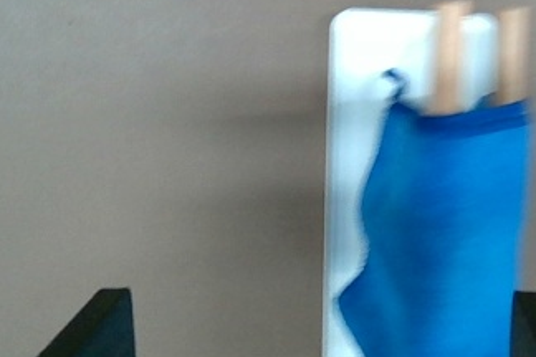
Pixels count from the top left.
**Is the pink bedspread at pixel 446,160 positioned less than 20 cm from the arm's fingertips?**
There isn't a pink bedspread in this view.

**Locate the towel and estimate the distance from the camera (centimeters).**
447,255, 30 cm

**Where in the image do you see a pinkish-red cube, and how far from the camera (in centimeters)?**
I can't answer that: there isn't a pinkish-red cube in the photo.

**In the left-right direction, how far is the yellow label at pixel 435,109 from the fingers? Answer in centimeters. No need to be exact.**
The camera can't see the yellow label from here.

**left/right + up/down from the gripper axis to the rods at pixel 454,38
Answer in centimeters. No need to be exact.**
5 cm right; 7 cm up

